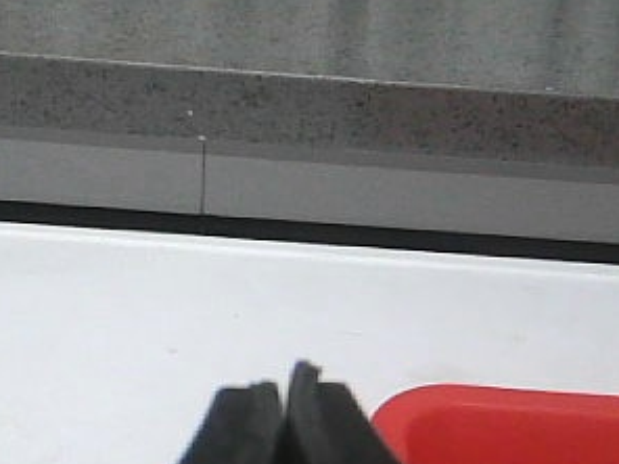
> Tell me how far into the scene pixel (287, 304) sits, measured from the camera. A rough figure will do.
51 cm
> Tell me how far into the scene pixel (82, 103) sits, measured from the camera. A rough figure will do.
53 cm
> Tell me how far into the scene pixel (410, 381) sits, measured from the camera. A rough figure will do.
46 cm
